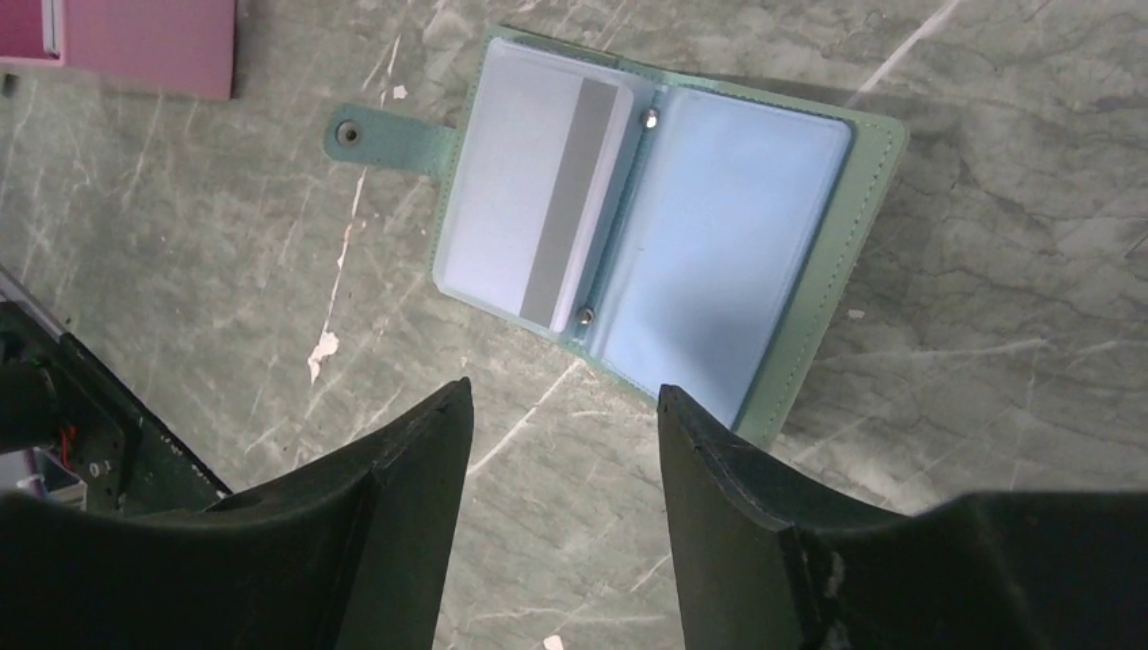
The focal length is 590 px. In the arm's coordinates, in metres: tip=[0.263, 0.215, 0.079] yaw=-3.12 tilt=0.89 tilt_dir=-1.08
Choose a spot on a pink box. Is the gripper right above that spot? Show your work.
Pink box: at (157, 44)
Going straight down, the gripper lands at: (645, 365)
Offset right in the image ≈ -0.228 m
Offset up in the image ≈ 0.134 m
Image right, in the arm's axes = (cos(yaw), sin(yaw)) = (cos(-3.12), sin(-3.12)) = (-1.000, -0.022)
Image up, in the arm's axes = (-sin(yaw), cos(yaw)) = (0.022, -1.000)
Move = offset right × image right + offset up × image up = -0.228 × (-1.000, -0.022) + 0.134 × (0.022, -1.000) = (0.231, -0.129) m
New position = tip + move = (0.263, 0.215) + (0.231, -0.129) = (0.494, 0.086) m
Length of the move = √(0.231² + (-0.129)²) = 0.265 m
Lined up (within 0.02 m)? 0.265 ≥ 0.02, so no
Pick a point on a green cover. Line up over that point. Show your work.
Green cover: at (400, 142)
Going straight down, the gripper lands at: (645, 365)
Offset right in the image ≈ -0.105 m
Offset up in the image ≈ 0.082 m
Image right, in the arm's axes = (cos(yaw), sin(yaw)) = (cos(-3.12), sin(-3.12)) = (-1.000, -0.022)
Image up, in the arm's axes = (-sin(yaw), cos(yaw)) = (0.022, -1.000)
Move = offset right × image right + offset up × image up = -0.105 × (-1.000, -0.022) + 0.082 × (0.022, -1.000) = (0.107, -0.080) m
New position = tip + move = (0.263, 0.215) + (0.107, -0.080) = (0.370, 0.135) m
Length of the move = √(0.107² + (-0.080)²) = 0.134 m
Already lined up (within 0.02 m)? 0.134 ≥ 0.02, so no
